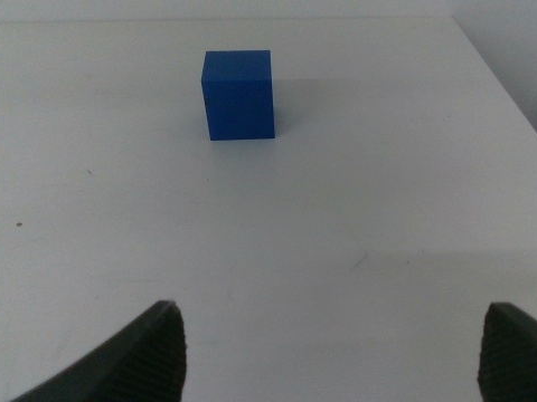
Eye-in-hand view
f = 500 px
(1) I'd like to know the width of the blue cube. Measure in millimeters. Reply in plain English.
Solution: Something like 50 mm.
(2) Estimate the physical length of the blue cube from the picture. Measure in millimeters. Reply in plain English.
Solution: It comes to about 71 mm.
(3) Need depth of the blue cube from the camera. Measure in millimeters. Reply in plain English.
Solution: I'd say 369 mm.
